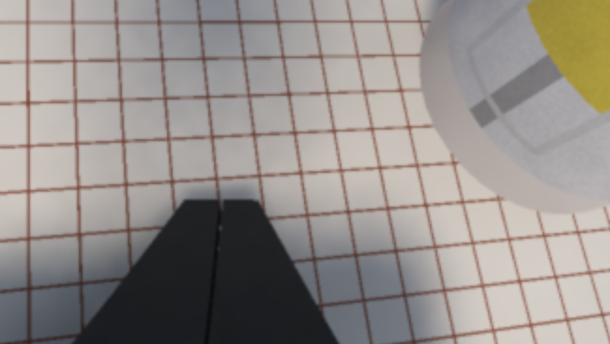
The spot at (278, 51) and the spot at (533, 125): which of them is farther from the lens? the spot at (278, 51)
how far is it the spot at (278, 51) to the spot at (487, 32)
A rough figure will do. 5 centimeters
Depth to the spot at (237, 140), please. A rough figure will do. 14 centimeters
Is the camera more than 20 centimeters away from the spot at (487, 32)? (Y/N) N
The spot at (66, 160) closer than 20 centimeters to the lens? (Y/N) Y
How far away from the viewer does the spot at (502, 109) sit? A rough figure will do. 13 centimeters
